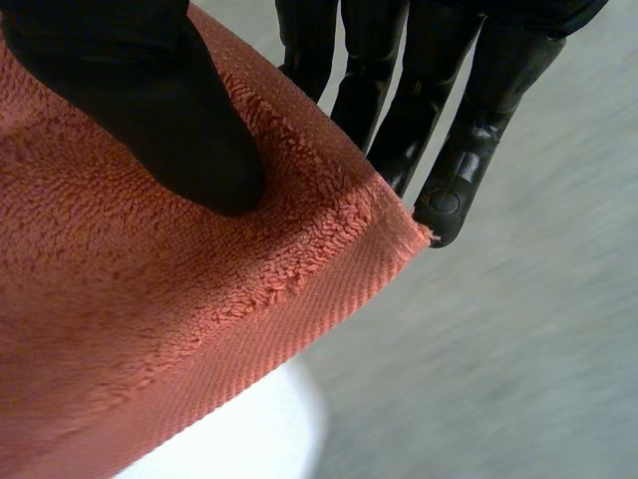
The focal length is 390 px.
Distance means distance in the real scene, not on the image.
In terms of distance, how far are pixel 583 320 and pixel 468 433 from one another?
23.0 centimetres

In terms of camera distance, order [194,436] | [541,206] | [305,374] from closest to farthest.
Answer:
1. [194,436]
2. [541,206]
3. [305,374]

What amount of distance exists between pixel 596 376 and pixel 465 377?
17.0cm

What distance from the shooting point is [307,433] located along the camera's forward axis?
0.613 meters

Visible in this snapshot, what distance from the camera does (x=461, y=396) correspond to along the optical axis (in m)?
0.569

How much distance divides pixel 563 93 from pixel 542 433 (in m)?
0.464

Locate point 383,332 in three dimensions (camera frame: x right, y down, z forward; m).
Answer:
(0.100, 0.142, 0.578)

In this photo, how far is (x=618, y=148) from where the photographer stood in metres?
0.480

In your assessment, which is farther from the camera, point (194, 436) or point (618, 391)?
point (618, 391)

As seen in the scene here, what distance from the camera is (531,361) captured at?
1.774 feet

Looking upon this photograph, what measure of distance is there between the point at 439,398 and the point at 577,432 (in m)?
0.190

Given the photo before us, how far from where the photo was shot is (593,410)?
0.534 metres

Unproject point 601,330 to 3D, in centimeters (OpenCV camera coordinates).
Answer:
(38.0, 12.6, 51.7)

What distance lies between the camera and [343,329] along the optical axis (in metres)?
0.591

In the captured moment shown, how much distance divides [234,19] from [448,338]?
1.785ft

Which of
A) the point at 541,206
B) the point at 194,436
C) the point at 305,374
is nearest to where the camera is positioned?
the point at 194,436

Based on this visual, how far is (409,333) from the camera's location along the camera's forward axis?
57.0 cm

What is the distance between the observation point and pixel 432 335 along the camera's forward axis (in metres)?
0.564

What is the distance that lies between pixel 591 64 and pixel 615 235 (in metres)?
0.213

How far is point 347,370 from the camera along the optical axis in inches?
23.59

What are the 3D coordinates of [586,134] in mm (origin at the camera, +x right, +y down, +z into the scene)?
(338, -127, 484)

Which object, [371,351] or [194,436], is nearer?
[194,436]

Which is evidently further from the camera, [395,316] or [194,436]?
[395,316]
